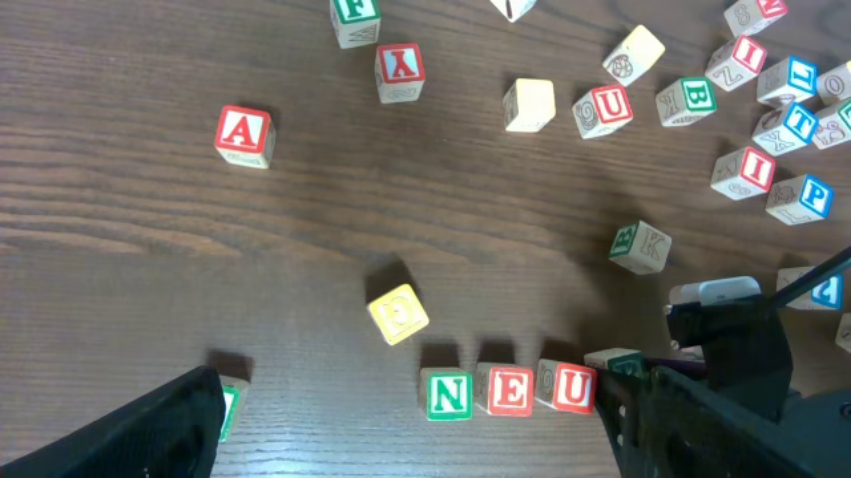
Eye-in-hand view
### Along the viewing direction, how far away is the block at [396, 311]? Use a full sentence.
The distance from the camera to the block at [396, 311] comes out to 27.9 centimeters.

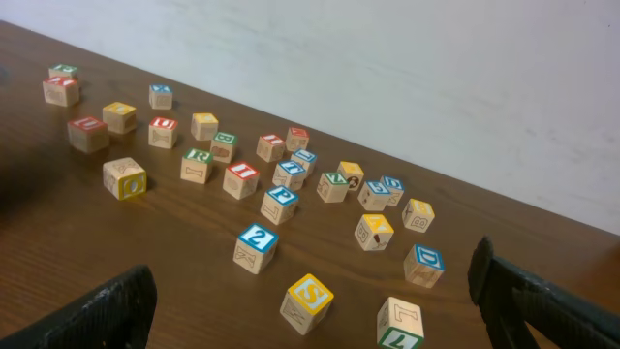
### Along the viewing direction, how far away is the cube at [257, 241]? Use a full sentence.
The distance from the camera to the cube at [257, 241] comes out to 28.8 centimeters.

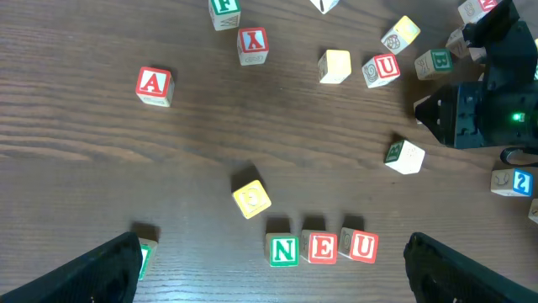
### Along the viewing direction, how far away is the yellow cube at [250, 198]? Use a full sentence.
The distance from the camera to the yellow cube at [250, 198] comes out to 27.8 centimeters.

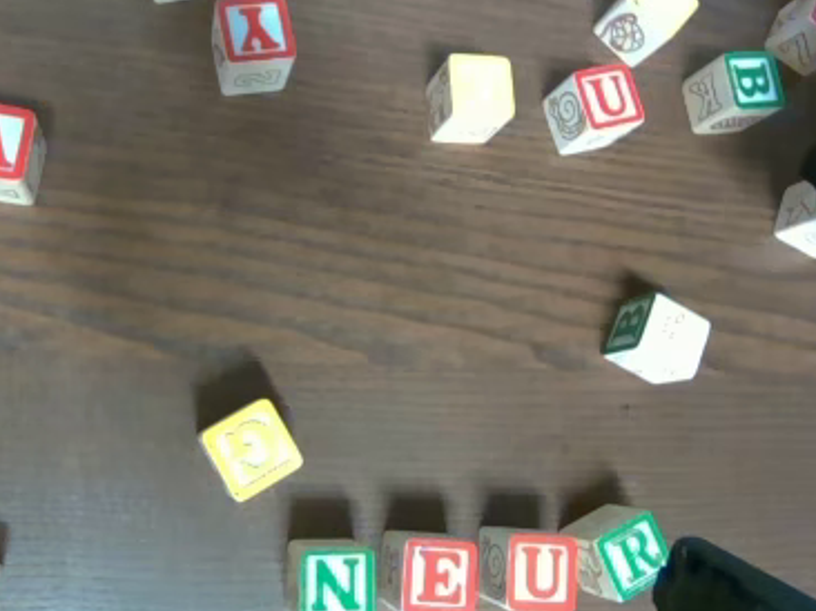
### Along the viewing direction, how far away is the yellow cube at [471, 85]? Use a full sentence.
The distance from the camera to the yellow cube at [471, 85] comes out to 32.1 centimeters.

